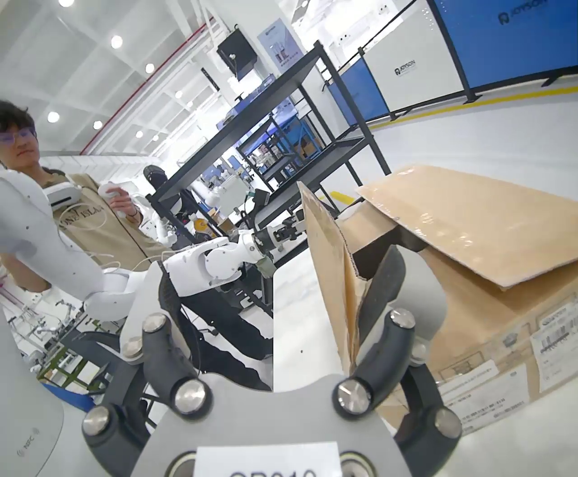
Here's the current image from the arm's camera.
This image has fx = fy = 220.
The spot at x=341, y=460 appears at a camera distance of 4.7 cm.
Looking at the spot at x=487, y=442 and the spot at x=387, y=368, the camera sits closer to the spot at x=387, y=368.
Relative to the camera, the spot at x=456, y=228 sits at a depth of 20.3 cm.
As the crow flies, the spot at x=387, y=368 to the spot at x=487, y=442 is 27.8 cm.
